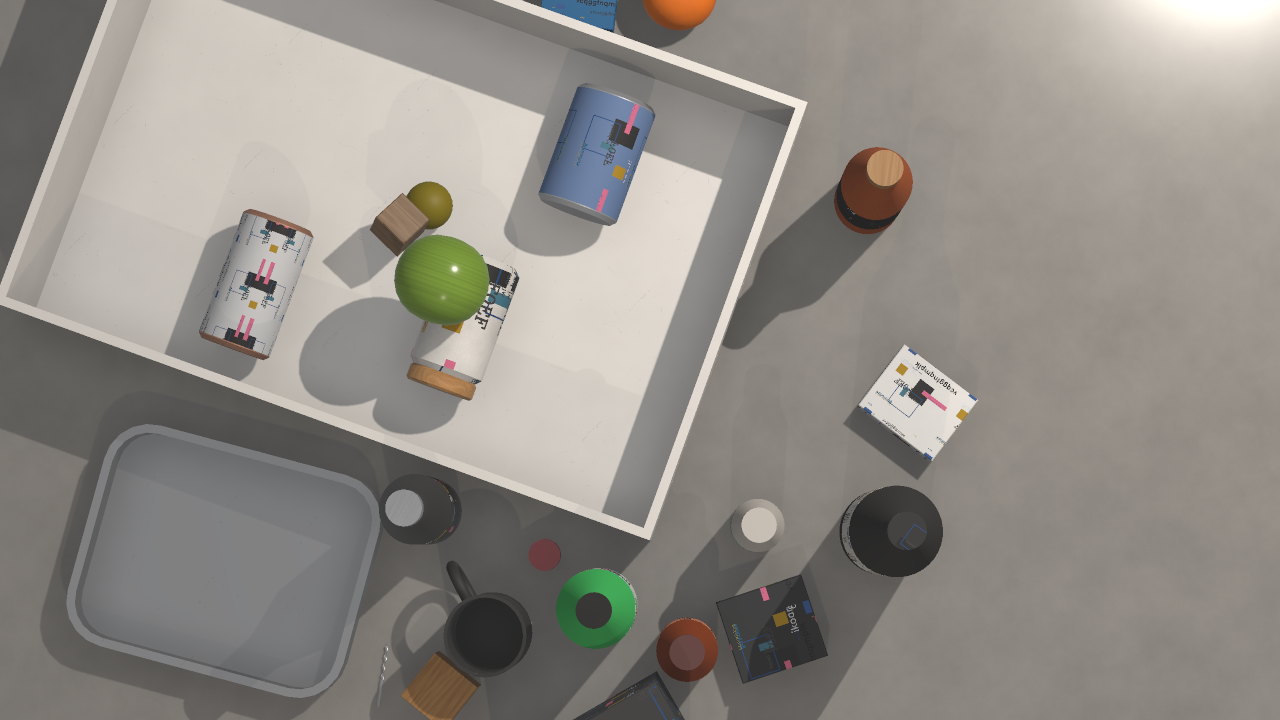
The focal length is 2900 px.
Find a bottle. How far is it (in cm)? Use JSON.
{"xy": [420, 510], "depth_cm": 236.7}
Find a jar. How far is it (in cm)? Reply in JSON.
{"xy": [464, 342], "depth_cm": 253.8}
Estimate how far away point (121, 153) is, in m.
2.619
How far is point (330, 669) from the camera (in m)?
2.587
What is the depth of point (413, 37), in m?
2.622
